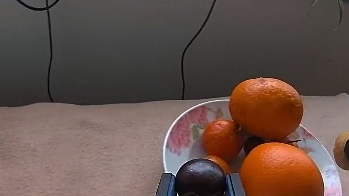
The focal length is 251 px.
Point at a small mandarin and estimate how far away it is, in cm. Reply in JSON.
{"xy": [222, 139], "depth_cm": 22.6}
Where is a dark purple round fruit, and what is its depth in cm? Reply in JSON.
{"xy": [200, 181], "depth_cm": 11.2}
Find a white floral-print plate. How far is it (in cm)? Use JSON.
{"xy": [183, 131], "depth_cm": 23.8}
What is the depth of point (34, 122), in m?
0.23
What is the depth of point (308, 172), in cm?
17.5
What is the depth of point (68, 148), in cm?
21.8
